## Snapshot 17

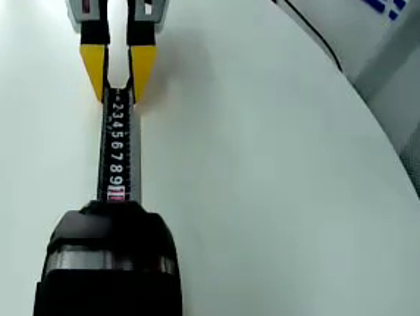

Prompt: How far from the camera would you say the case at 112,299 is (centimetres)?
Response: 7.2

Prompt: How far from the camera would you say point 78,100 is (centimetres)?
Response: 25.3

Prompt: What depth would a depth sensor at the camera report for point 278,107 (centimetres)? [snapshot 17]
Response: 30.9

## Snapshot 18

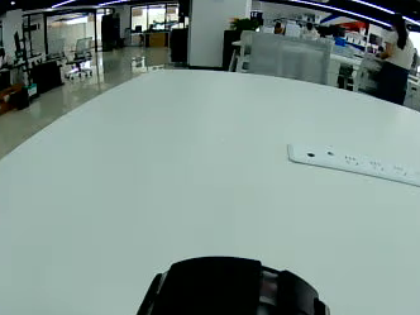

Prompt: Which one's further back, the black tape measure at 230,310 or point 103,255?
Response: point 103,255

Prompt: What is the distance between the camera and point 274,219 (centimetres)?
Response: 23.1

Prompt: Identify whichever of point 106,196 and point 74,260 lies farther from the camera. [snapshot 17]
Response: point 106,196

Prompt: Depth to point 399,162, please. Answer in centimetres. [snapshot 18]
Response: 35.4

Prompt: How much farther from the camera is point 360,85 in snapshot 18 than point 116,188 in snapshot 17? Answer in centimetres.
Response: 244.1

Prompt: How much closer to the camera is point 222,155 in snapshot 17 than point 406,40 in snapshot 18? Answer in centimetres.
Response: 175.5

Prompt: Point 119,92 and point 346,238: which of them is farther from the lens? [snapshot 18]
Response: point 119,92

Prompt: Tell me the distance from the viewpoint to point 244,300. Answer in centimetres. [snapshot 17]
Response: 16.7

